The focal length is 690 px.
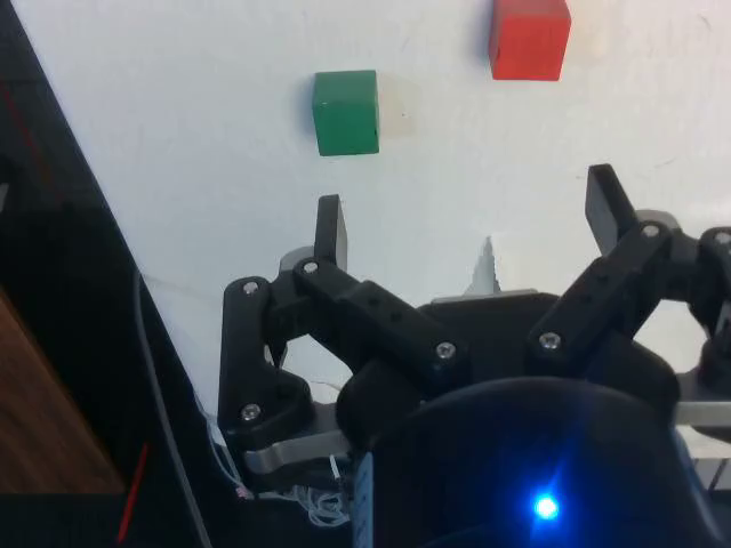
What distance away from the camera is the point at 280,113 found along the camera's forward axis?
603mm

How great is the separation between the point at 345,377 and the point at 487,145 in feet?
1.21

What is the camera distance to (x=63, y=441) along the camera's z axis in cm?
103.3

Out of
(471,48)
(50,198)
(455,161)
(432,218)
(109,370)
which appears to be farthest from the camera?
(109,370)

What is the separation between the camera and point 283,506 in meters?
1.08

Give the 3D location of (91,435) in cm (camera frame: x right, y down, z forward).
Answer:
(-40.7, 22.0, 103.3)

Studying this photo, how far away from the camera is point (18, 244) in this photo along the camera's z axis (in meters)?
1.83

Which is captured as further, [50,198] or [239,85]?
[50,198]

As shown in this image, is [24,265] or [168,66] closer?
[168,66]

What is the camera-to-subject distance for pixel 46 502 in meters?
1.13

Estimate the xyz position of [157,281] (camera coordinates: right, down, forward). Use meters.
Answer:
(-0.228, -0.005, 0.755)

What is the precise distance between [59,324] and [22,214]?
1.048 ft

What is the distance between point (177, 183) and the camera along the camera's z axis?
659 millimetres

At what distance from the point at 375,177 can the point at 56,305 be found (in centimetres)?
152.0

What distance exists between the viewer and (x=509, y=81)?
0.57m

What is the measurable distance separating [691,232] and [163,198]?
512 mm

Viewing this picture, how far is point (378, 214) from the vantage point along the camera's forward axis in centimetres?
67.9
